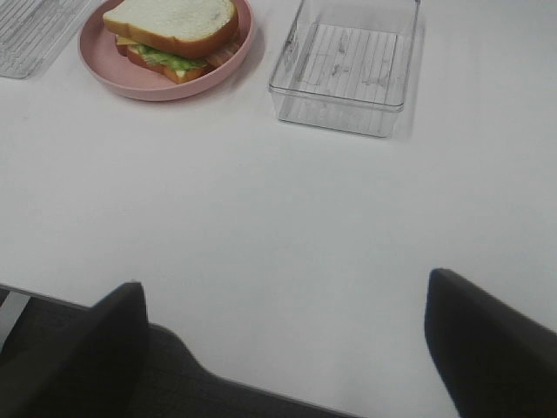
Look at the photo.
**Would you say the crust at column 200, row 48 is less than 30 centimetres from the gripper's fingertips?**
No

